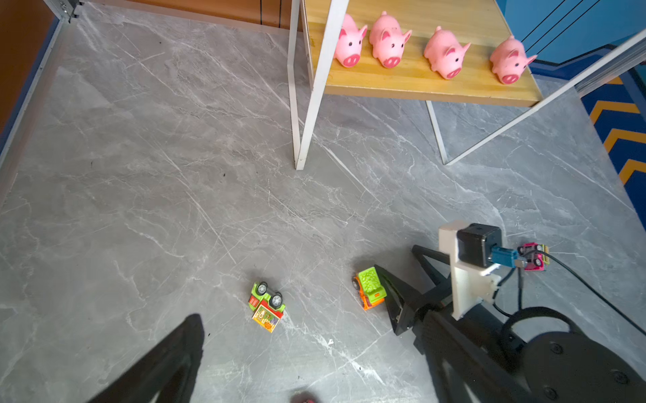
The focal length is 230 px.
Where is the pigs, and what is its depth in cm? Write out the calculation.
Pixel: (390, 44)
Opposite edges: (371, 29), (403, 52)
Size in the image = sqrt((403 - 371)^2 + (52 - 29)^2) = 39 px
Actual size ≈ 3.9 cm
Depth = focal length * actual size / size in the image = 230 * 3.9 / 39 = 23.0 cm
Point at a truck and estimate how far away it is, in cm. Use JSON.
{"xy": [371, 288], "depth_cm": 30.6}
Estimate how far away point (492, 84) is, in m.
0.27
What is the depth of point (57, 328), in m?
0.25
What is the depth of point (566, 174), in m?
0.49
